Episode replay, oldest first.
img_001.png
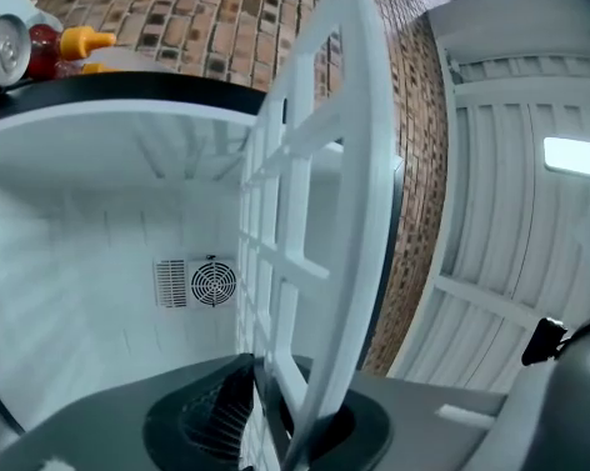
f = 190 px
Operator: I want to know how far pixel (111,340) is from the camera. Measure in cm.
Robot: approximately 20.3 cm
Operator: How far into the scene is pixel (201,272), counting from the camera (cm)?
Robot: approximately 28.3 cm
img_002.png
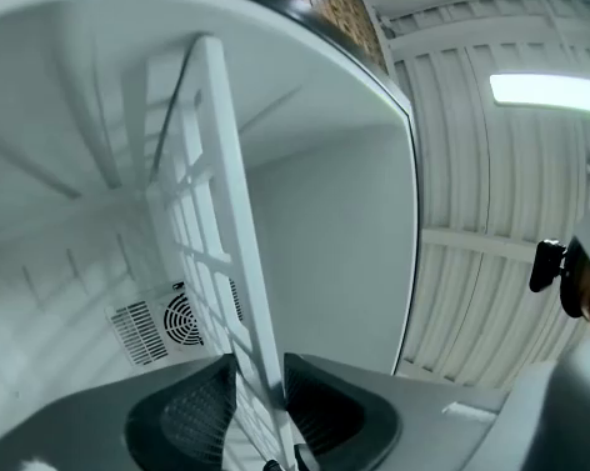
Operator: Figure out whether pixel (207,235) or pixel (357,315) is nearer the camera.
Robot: pixel (207,235)
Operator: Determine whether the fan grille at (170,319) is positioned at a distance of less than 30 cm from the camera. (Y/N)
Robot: Y
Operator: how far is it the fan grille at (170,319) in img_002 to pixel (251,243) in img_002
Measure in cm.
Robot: approximately 20.7 cm
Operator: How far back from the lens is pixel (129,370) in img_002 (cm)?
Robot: approximately 14.4 cm
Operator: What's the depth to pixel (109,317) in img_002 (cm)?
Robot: approximately 13.6 cm
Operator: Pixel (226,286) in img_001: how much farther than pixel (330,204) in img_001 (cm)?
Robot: approximately 5.9 cm
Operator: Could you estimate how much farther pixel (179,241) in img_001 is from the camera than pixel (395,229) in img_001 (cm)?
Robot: approximately 4.8 cm
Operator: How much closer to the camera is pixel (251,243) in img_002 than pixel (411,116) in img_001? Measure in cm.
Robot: 74.5 cm
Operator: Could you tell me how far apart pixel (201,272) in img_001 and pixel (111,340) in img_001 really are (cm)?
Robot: approximately 22.0 cm
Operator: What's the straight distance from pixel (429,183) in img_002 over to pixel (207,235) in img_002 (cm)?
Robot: approximately 194.8 cm
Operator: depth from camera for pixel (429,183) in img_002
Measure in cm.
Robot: approximately 152.3 cm
